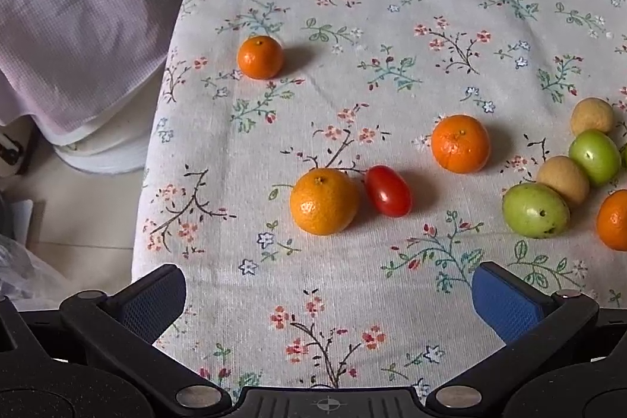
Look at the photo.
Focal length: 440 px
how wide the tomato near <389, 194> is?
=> 2.0 cm
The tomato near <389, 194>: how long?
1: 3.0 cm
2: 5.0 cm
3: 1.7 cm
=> 1
